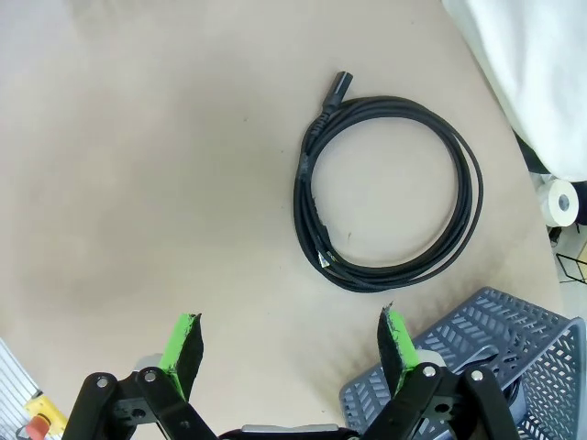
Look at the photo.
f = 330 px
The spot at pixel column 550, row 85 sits 21 cm from the camera.
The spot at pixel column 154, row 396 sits 8 cm from the camera.
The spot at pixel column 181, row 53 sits 24 cm from the camera.
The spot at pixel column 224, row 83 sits 25 cm from the camera.
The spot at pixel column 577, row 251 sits 127 cm from the camera.
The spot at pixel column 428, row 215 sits 28 cm from the camera.
